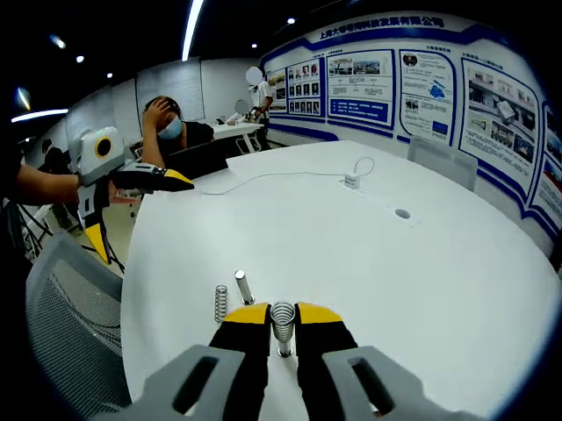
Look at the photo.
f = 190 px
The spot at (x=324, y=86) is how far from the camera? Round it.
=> 234 cm
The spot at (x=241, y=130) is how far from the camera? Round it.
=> 200 cm
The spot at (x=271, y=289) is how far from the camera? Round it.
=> 24 cm
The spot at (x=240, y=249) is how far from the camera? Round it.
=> 31 cm
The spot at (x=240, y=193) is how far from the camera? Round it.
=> 48 cm
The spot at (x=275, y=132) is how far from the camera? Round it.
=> 422 cm
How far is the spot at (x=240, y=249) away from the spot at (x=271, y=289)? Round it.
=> 10 cm
